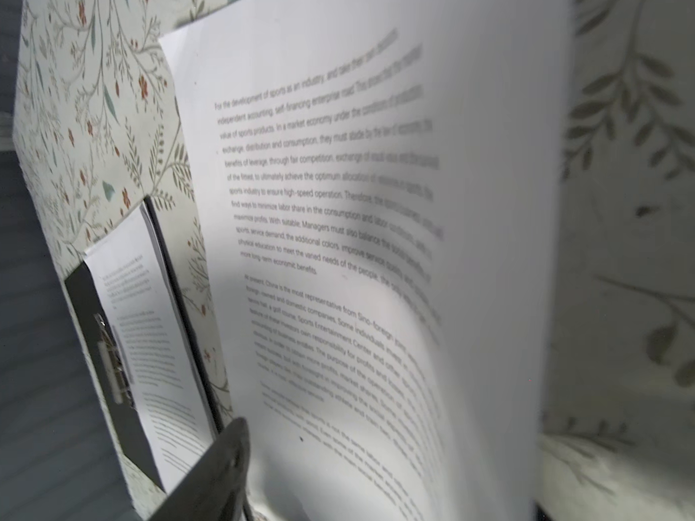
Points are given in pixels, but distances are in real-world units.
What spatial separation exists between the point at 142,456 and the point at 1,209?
516 mm

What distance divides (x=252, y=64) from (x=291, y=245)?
0.075 metres

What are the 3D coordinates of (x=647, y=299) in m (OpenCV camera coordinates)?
(0.067, 0.008, 0.074)

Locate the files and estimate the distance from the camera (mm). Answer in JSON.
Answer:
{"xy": [144, 328], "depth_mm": 328}

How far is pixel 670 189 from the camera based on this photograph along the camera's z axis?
67 millimetres

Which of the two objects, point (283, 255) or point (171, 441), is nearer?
point (283, 255)

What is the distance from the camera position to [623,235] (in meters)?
0.074

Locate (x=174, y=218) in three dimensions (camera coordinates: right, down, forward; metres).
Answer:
(-0.119, -0.028, 0.232)

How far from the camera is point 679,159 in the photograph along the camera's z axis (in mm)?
65

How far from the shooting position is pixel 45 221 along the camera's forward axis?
1.931ft

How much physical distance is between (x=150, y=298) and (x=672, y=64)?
1.084 feet

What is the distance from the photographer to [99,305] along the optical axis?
46.6 centimetres

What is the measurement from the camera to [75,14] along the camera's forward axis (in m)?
0.261

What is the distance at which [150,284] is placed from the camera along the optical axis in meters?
0.280

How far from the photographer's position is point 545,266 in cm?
8.5

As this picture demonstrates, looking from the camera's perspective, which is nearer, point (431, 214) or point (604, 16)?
point (604, 16)

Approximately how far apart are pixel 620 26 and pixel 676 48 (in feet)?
0.035
